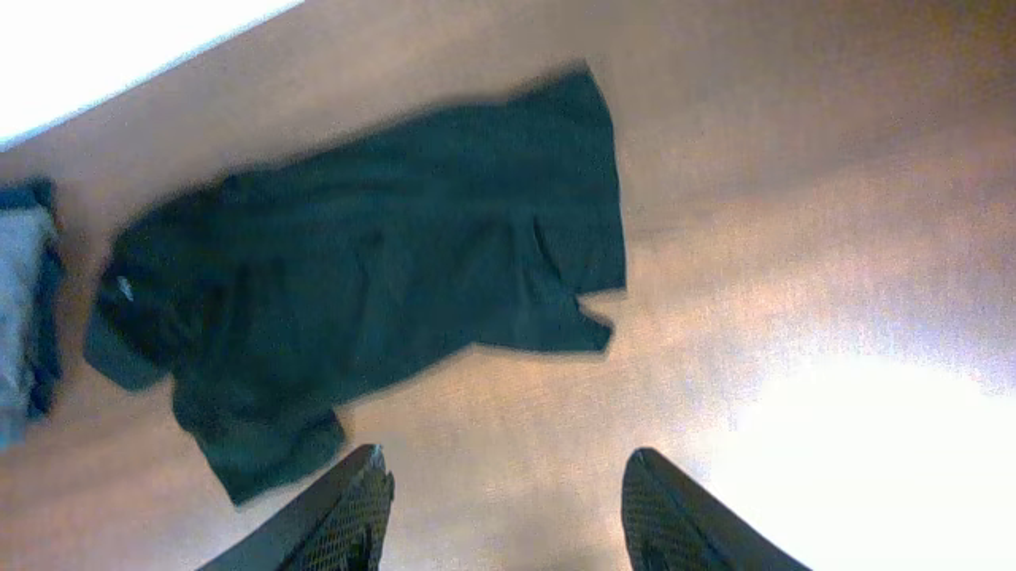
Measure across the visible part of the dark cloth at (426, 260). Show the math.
Real span ≈ 55.7 cm
Opposite edges: (122, 385), (616, 183)
Span in the image = √((616 − 122)² + (385 − 183)²) = 534 px
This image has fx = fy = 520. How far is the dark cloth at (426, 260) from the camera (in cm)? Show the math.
Depth = focal length × real span ÷ span in the image = 520 × 55.7 ÷ 534 = 54.2 cm
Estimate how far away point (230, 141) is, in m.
0.594
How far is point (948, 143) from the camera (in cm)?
42.9
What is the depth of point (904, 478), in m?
0.406
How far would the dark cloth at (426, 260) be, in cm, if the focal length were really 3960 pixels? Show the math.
Depth = focal length × real span ÷ span in the image = 3960 × 55.7 ÷ 534 = 413.1 cm
